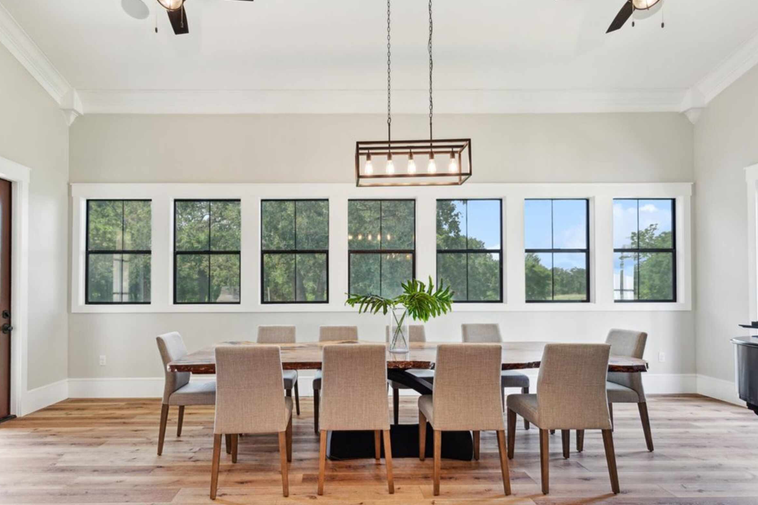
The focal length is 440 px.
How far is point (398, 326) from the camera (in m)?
3.182
